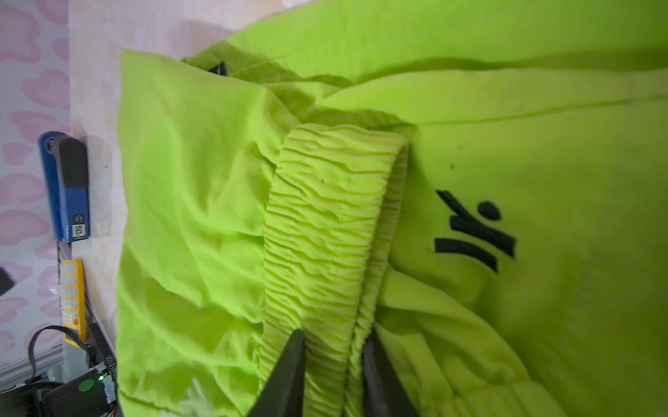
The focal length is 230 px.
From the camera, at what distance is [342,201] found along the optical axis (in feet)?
0.29

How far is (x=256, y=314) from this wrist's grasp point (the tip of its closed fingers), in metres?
0.04

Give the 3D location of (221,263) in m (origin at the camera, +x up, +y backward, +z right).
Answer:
(-0.027, -0.124, -0.058)

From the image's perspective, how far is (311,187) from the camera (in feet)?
0.30

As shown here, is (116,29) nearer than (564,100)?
No

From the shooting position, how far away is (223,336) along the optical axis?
13.0cm

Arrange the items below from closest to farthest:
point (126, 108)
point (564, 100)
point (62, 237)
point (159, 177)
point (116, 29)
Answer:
point (564, 100)
point (159, 177)
point (126, 108)
point (116, 29)
point (62, 237)

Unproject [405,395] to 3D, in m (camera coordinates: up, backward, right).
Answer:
(-0.047, -0.062, 0.020)

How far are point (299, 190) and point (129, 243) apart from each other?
159 millimetres

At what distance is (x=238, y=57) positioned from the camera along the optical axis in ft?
0.47

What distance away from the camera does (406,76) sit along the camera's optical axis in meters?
0.09

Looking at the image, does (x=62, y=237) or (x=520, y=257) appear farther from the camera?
(x=62, y=237)

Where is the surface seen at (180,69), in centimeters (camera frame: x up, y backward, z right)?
(7.6, -13.6, -8.8)

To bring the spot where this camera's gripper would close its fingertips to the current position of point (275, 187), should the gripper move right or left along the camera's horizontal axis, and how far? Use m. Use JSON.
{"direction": "left", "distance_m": 0.022}

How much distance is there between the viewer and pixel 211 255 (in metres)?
0.12

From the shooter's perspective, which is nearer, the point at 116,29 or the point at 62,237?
the point at 116,29

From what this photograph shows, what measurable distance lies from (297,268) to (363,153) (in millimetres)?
48

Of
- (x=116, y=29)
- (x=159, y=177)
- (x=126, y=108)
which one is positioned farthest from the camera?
(x=116, y=29)

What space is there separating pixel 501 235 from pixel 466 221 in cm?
1.1

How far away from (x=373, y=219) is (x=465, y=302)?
4.6 centimetres

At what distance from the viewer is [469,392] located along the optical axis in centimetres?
7.2

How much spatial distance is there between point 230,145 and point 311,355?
0.10 m

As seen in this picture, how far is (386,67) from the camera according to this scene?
0.326ft

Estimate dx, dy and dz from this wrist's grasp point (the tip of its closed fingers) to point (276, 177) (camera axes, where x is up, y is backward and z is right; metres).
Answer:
(0.063, -0.004, -0.022)

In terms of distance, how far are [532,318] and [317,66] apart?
0.429 ft

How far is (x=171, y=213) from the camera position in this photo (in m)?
0.14

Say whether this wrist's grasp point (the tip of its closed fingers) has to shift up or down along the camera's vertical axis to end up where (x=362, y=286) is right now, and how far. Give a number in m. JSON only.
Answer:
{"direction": "up", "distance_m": 0.023}
